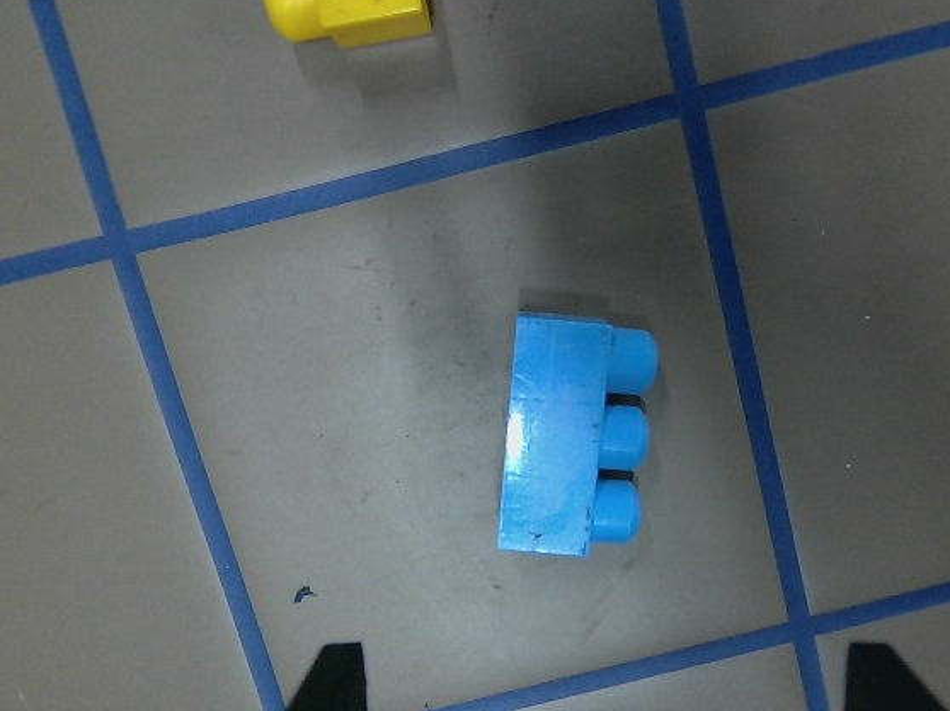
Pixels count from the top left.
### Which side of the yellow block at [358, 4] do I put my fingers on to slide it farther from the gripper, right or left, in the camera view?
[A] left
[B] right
[B]

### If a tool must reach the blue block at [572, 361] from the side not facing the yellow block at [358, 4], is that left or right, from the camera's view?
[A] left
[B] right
[B]

